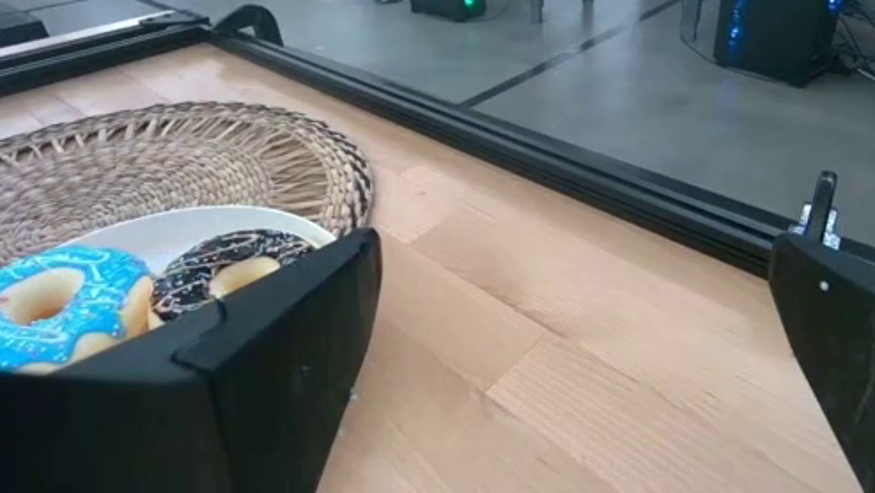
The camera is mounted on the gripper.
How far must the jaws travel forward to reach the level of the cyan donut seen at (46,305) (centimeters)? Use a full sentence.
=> Projected onto the approach axis, the distance from the fingertips to the cyan donut seen at (46,305) comes to 13.2 cm.
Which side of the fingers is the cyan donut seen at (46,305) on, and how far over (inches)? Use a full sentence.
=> Lining my fingers up with the cyan donut seen at (46,305) takes a sideways move of 9.2 in to the left.
